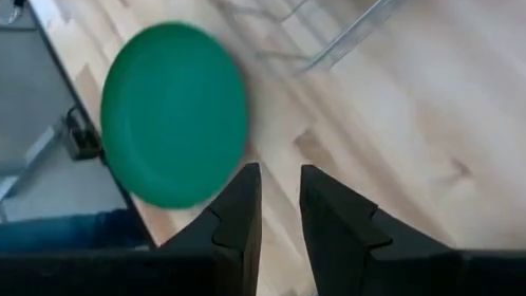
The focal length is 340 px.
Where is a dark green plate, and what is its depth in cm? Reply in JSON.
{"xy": [173, 98], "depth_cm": 48.7}
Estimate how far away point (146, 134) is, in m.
0.51
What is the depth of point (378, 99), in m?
0.36
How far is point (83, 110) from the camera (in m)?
0.59
